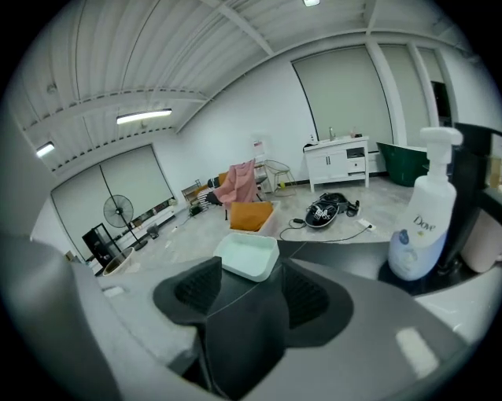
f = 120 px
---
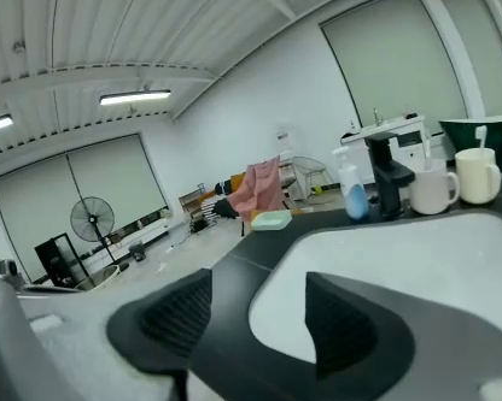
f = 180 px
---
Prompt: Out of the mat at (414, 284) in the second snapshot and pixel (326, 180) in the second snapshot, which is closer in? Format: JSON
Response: {"answer": "mat at (414, 284) in the second snapshot"}

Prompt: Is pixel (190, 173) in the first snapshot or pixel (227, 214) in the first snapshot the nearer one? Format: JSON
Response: {"answer": "pixel (227, 214) in the first snapshot"}

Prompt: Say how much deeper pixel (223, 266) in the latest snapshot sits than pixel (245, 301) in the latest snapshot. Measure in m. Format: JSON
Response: {"answer_m": 0.14}

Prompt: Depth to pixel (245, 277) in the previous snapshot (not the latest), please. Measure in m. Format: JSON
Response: {"answer_m": 0.18}

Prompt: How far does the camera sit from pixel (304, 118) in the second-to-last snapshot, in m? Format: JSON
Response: {"answer_m": 1.90}

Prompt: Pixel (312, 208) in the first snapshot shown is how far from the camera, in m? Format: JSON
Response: {"answer_m": 1.35}

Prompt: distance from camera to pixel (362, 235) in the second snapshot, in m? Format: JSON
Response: {"answer_m": 0.34}

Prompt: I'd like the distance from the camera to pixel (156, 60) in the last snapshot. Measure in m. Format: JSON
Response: {"answer_m": 2.09}

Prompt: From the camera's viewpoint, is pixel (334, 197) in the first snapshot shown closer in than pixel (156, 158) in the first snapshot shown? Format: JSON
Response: {"answer": true}

